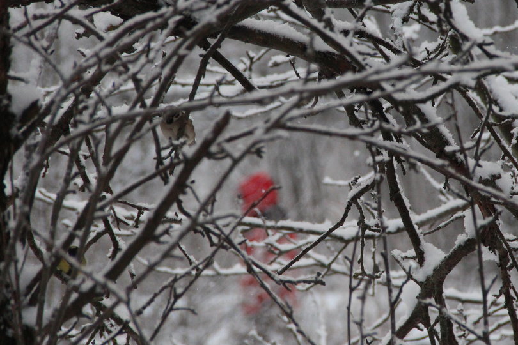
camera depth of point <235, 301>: 14.5 feet
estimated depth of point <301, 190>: 16.3 feet
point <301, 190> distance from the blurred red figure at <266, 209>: 1.1 feet
